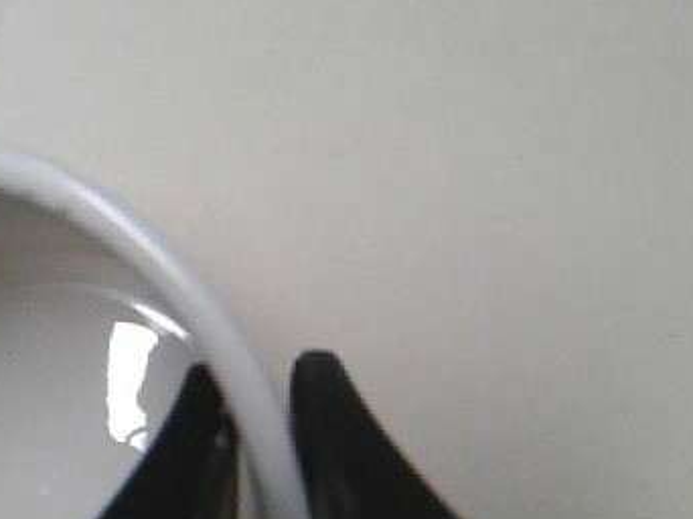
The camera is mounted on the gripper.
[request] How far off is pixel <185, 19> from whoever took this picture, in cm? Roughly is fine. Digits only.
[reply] 21
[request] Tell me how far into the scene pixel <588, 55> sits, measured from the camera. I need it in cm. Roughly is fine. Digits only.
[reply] 23
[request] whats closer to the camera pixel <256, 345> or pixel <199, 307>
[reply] pixel <199, 307>
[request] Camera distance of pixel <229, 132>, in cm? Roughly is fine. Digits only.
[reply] 21
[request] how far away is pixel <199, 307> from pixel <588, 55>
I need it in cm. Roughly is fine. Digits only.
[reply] 15
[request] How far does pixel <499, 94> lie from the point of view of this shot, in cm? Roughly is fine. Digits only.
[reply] 22
